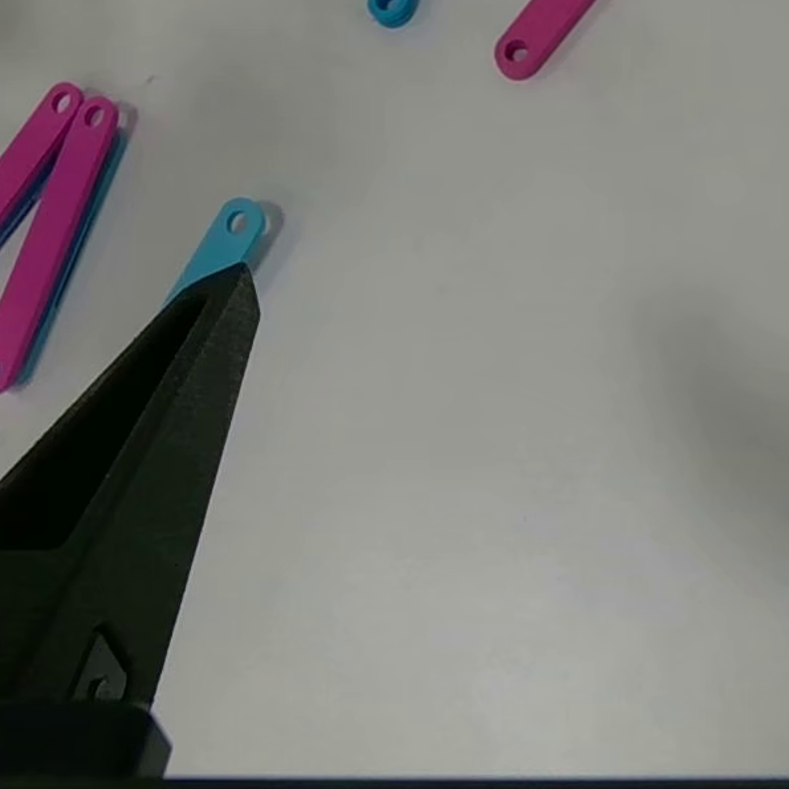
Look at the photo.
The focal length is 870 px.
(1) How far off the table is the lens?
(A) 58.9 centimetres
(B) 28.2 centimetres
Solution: (B) 28.2 centimetres
